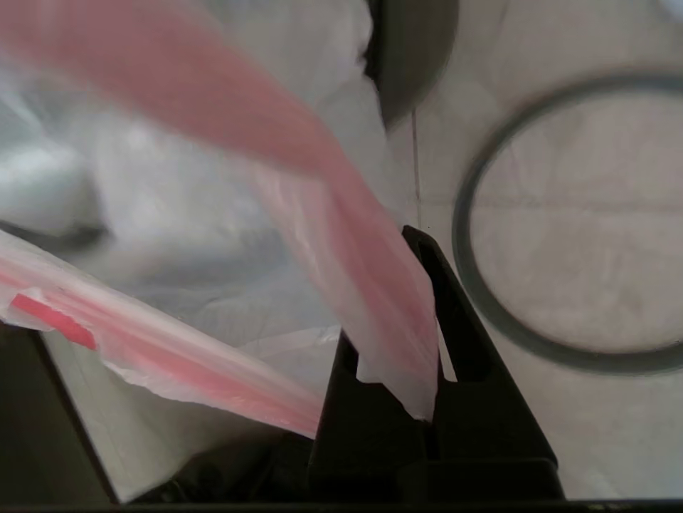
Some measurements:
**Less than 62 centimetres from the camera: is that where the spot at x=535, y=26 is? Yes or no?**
Yes

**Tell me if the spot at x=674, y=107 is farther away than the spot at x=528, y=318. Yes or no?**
No

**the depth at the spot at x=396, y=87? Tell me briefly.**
Roughly 36.3 centimetres.

